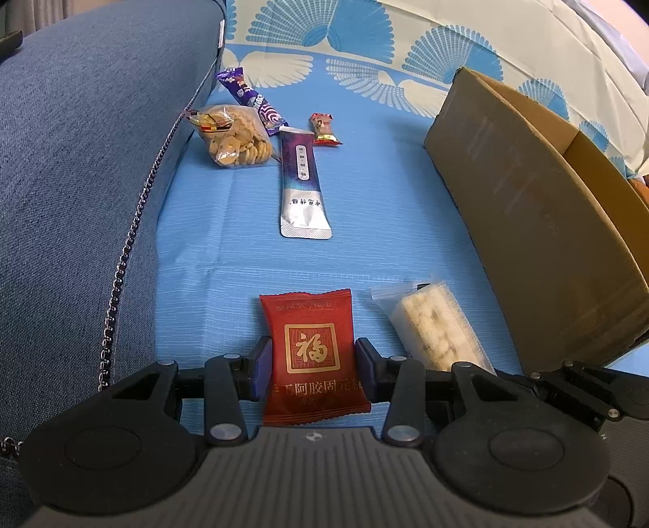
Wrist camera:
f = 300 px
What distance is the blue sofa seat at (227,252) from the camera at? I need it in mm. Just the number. 215
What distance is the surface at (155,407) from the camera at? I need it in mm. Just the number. 64
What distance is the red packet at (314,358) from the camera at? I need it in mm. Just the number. 149
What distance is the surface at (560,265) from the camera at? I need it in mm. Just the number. 169
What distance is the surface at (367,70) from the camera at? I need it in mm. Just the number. 479
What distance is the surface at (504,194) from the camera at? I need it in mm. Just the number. 229
